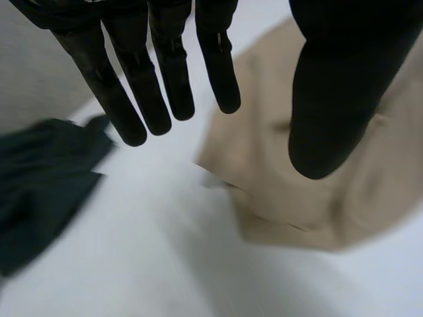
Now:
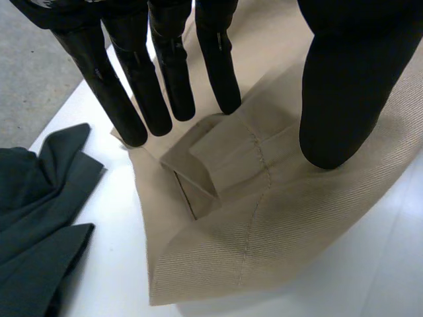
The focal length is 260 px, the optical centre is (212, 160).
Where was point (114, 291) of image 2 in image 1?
[105, 206]
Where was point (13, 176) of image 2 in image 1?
[64, 137]
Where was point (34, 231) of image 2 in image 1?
[70, 170]
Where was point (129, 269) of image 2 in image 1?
[115, 198]
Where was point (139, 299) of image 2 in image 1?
[116, 211]
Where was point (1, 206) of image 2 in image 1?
[54, 152]
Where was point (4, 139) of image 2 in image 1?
[54, 107]
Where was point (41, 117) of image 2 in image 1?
[82, 96]
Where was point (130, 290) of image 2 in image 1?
[113, 207]
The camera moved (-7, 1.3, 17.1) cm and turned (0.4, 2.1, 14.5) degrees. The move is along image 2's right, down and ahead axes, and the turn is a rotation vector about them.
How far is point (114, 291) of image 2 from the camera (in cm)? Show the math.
Same point in image 1: (105, 206)
Lens distortion: small
Without the rotation = (105, 206) rotated by (-0.4, -2.1, -14.5) degrees = (109, 236)
Parallax in y = 236 - 291 = -55 px
Pixels from centre = 236 - 160 = 76 px
Depth = (focal length · move down - pixels from centre · move ahead) / parallax = (260 · 1.3 - 76 · 17.1) / (-55) = (338 - 1299.6) / (-55) = -961.6 / (-55) = 17.5 cm
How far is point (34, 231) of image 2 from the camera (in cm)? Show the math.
Same point in image 1: (70, 170)
Lens distortion: small
Without the rotation = (70, 170) rotated by (-0.4, -2.1, -14.5) degrees = (65, 209)
Parallax in x = 65 - 34 = 31 px
Pixels from centre = 65 - 212 = -147 px
Depth = (focal length · move right - pixels from centre · move ahead) / parallax = (260 · (-7) - (-147) · 17.1) / 31 = (-1820 - (-2513.7)) / 31 = 693.7 / 31 = 22.4 cm
